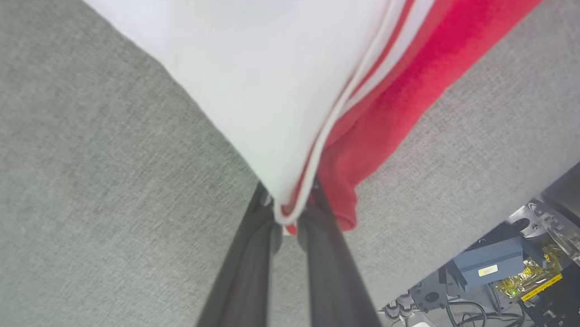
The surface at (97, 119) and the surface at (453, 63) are 15.9 cm apart.
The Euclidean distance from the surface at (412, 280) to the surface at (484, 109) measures 12.0 cm.
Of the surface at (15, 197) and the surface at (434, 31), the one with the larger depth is the surface at (15, 197).
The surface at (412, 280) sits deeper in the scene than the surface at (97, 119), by 5.9 cm.
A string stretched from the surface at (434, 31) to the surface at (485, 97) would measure 4.7 cm.
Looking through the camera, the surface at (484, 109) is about 12.8 cm away.
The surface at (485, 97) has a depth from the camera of 12.5 cm.
